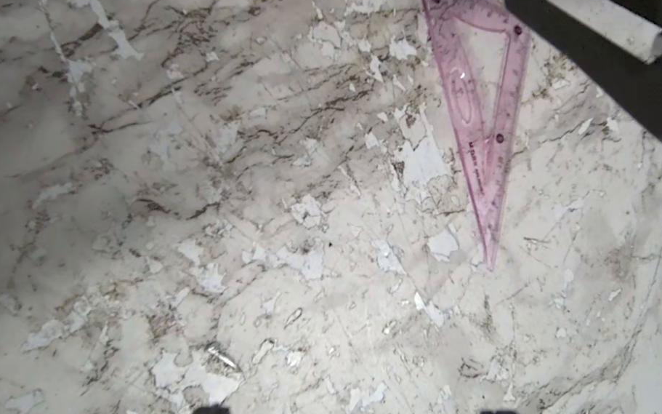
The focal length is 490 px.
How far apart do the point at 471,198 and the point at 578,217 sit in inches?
2.70

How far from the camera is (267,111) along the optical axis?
187mm

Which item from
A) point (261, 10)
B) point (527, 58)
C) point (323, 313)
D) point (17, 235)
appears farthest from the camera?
point (527, 58)

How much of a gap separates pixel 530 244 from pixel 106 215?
0.616 feet

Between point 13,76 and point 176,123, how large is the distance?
0.051 m

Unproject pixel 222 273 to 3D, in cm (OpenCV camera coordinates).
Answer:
(-4.0, 2.2, 18.7)

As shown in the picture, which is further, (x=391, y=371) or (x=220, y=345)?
(x=391, y=371)

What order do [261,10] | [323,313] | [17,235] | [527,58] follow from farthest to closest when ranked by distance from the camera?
[527,58] > [323,313] > [261,10] > [17,235]

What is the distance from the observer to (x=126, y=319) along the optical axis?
17.7 cm

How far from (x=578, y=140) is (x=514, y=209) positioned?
0.175ft

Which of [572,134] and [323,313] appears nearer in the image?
[323,313]

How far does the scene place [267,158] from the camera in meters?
0.189

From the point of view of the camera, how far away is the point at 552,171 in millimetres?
241

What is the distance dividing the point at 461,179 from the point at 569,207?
0.068 m

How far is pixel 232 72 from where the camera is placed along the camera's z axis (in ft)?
0.594

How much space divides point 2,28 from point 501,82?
0.653 ft

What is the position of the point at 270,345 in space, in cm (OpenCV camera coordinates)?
(-2.3, 4.9, 19.6)

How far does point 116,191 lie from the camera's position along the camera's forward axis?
0.562ft

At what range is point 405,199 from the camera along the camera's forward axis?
0.212m

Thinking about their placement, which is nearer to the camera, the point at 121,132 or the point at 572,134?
the point at 121,132

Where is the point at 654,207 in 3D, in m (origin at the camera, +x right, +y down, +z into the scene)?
(0.184, 0.000, 0.270)

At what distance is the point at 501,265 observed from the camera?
0.766 feet

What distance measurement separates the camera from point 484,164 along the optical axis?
0.225 m
